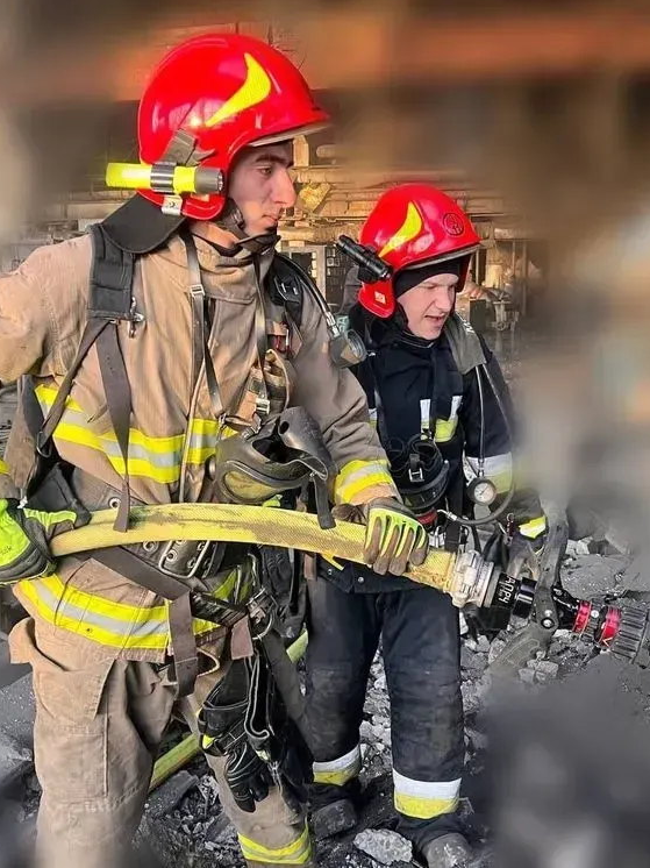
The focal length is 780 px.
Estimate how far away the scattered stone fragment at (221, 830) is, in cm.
283.6
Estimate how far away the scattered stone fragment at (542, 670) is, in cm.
403.5
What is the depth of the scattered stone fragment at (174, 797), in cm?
296.9
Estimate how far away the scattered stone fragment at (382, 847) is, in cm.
270.5
